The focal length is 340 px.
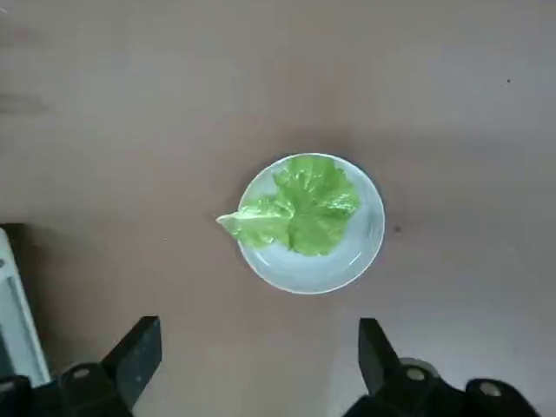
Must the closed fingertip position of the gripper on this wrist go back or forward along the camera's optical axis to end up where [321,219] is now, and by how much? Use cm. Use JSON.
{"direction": "forward", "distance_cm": 26.9}

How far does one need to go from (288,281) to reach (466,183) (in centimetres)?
26.0

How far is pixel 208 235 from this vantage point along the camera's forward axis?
44.8cm

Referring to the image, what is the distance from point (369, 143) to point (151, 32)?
0.932 ft

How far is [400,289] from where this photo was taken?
47.0cm

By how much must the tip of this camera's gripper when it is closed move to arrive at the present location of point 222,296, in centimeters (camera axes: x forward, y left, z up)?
(31.7, 7.1, -6.6)

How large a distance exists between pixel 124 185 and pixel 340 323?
1.149 feet

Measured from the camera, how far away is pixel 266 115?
1.326 feet

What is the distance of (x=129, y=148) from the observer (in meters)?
0.41

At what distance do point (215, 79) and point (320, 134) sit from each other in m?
0.14

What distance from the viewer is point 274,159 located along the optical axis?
0.42m

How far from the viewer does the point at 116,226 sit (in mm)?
443

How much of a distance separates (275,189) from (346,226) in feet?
0.33

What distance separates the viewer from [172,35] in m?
0.38

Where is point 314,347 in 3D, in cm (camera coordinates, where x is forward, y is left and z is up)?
(49.7, -5.1, -19.9)

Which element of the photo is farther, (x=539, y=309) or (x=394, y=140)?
(x=539, y=309)

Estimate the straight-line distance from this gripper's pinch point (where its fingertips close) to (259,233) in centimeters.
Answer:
27.3

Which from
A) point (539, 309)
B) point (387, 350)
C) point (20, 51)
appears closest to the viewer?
point (387, 350)

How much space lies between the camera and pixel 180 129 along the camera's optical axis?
40.9 centimetres

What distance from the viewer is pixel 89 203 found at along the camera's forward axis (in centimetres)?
43.5

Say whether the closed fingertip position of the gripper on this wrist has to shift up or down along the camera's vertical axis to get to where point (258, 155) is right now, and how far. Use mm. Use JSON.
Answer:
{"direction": "up", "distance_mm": 123}

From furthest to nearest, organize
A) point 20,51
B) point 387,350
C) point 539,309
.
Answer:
point 539,309
point 20,51
point 387,350

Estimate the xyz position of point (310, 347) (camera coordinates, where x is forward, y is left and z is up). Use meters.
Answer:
(0.497, -0.046, -0.199)

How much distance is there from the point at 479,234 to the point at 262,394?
395 millimetres

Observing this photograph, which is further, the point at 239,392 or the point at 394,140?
the point at 239,392

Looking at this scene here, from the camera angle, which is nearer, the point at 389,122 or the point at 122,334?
the point at 389,122

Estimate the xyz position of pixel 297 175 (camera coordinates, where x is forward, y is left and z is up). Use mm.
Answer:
(408, -22, 45)
